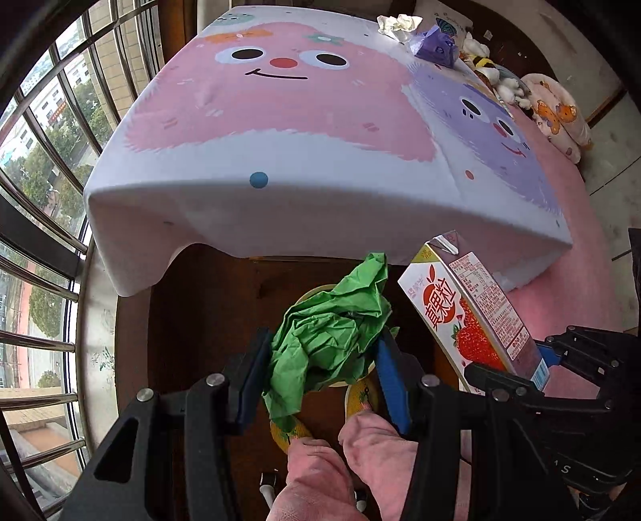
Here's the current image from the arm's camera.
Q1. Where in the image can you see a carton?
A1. (473, 316)

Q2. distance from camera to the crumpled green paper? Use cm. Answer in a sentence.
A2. The camera depth at the crumpled green paper is 10.1 cm.

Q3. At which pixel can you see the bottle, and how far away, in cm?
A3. I can't answer that: there isn't a bottle in the photo.

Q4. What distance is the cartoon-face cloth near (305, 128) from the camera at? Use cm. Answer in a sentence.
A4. Measured from the camera, the cartoon-face cloth near (305, 128) is 18.2 cm away.

